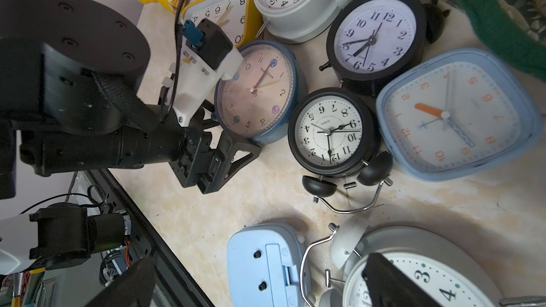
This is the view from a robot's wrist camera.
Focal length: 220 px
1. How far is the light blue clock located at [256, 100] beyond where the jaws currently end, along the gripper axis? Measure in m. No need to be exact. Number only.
0.21
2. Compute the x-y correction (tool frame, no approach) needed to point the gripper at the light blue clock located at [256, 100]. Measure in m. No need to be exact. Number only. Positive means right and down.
-0.01, -0.01
